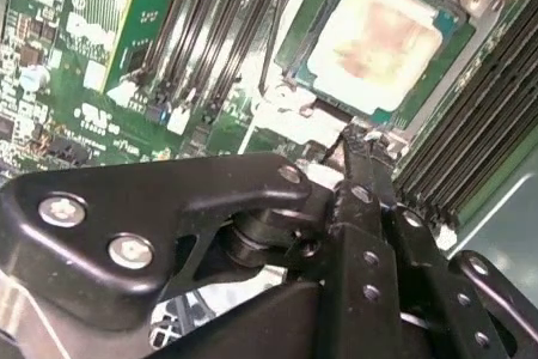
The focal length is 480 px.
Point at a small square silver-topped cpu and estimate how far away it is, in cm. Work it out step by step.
Location: (374, 40)
Edge pixels: (327, 19), (420, 76)
Size in the image = sqrt((420 - 327)**2 + (76 - 19)**2) = 109 px
Real size ~ 4.3 cm
Distance = focal length * real size / size in the image = 480 * 4.3 / 109 = 18.9 cm
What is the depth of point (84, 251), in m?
0.065
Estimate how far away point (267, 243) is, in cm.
11.1
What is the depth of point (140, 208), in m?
0.079
